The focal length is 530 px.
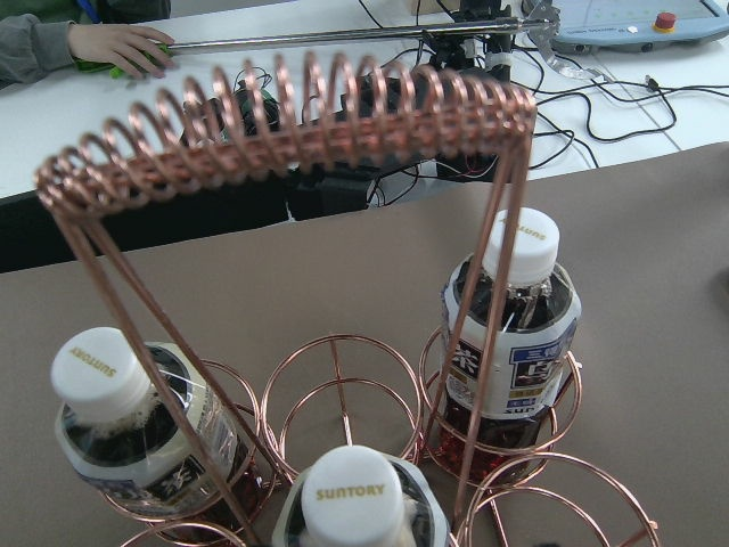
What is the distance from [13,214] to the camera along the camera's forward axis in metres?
0.494

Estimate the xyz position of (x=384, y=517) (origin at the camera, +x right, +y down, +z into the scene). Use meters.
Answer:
(0.006, 0.069, 0.151)

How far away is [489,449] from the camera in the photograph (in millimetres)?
266

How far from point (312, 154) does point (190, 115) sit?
0.080 ft

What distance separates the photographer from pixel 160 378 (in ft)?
0.449

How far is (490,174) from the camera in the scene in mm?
665

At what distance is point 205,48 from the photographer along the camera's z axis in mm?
884

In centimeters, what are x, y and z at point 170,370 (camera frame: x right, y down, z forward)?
(-8.0, 3.9, 21.8)

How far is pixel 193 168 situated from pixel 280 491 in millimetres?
321

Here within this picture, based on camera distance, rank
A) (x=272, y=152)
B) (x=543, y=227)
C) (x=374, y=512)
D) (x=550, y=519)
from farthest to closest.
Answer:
(x=550, y=519)
(x=543, y=227)
(x=374, y=512)
(x=272, y=152)

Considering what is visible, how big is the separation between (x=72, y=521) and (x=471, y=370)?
0.972 ft

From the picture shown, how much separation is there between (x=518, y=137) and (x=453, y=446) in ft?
0.871

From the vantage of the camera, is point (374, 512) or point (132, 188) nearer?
point (132, 188)

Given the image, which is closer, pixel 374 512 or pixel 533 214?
pixel 374 512

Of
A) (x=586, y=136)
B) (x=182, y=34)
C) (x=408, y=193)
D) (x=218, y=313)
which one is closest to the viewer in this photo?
(x=218, y=313)

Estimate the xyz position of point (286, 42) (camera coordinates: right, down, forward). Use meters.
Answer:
(-0.124, -0.370, 0.839)

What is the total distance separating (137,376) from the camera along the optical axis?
0.188 meters

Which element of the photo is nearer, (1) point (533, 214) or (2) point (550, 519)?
(1) point (533, 214)

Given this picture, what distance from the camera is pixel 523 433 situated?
0.970 ft

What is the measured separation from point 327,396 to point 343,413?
0.83 inches

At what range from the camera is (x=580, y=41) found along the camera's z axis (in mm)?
846

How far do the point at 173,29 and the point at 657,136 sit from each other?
843 mm

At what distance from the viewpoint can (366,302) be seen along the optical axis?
1.514ft
